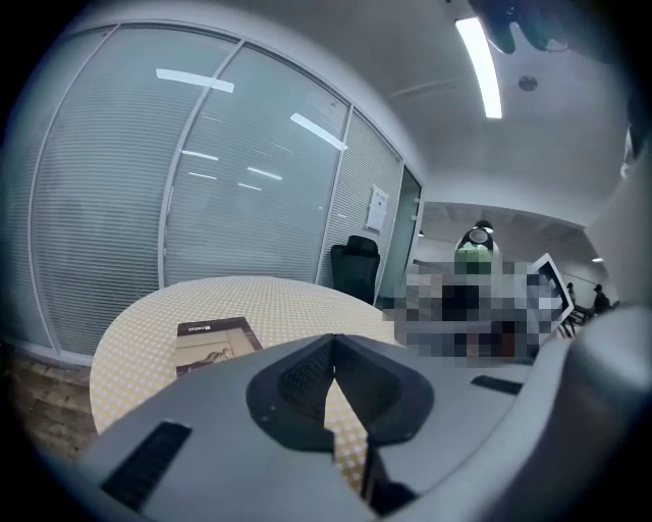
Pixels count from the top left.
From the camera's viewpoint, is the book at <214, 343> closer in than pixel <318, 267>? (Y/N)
Y

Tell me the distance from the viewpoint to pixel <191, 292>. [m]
0.488 meters

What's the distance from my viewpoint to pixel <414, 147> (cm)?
193.9 centimeters

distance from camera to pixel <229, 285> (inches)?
25.5 inches

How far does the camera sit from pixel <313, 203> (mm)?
1134 millimeters

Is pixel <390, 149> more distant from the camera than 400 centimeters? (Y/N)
N

